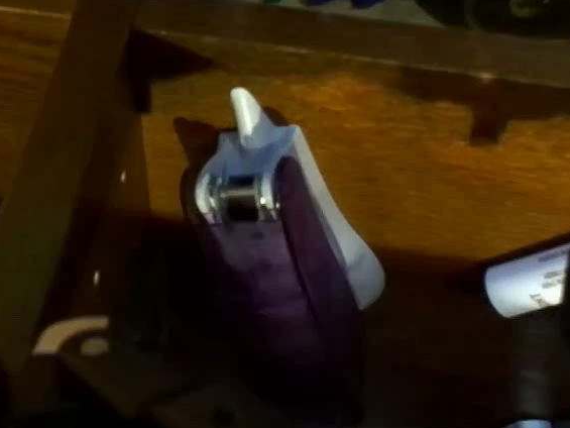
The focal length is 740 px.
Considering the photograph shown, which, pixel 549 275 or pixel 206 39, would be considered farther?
pixel 549 275

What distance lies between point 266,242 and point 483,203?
7.5 cm

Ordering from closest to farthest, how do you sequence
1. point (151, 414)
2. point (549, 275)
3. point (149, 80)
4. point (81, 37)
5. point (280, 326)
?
point (151, 414) < point (81, 37) < point (149, 80) < point (280, 326) < point (549, 275)

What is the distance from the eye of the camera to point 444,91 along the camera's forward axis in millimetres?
193

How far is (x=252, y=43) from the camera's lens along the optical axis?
18.5 cm

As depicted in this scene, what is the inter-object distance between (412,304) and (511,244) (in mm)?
57

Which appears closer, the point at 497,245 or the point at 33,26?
the point at 33,26

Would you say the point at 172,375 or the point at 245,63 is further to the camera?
the point at 245,63

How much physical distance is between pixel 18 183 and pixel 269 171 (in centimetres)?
6.7

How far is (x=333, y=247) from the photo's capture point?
0.232 m

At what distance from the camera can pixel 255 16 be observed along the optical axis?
19.0cm

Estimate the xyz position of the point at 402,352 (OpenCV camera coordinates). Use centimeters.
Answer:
(5.2, 6.2, 34.0)

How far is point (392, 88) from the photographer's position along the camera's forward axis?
0.194 meters

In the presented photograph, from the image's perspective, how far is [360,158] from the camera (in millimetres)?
222

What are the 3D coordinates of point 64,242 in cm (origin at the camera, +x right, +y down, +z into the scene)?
(-4.6, 0.6, 15.0)

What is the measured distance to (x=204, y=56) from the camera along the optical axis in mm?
190

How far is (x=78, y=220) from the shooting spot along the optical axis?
0.158m

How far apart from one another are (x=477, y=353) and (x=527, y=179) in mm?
132

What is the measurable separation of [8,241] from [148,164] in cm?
9.1

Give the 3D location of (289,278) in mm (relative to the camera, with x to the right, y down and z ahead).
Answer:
(1, 18, 211)

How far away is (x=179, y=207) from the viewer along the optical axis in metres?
0.256

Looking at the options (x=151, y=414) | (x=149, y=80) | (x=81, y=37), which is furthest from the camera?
(x=149, y=80)

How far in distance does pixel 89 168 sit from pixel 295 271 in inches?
2.81
